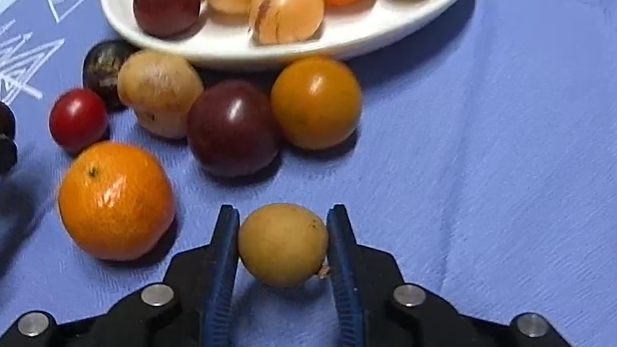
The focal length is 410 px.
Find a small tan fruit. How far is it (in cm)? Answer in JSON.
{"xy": [282, 244], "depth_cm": 10.8}
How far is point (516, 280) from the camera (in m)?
0.12
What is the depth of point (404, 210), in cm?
15.4
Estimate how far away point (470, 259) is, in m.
0.14
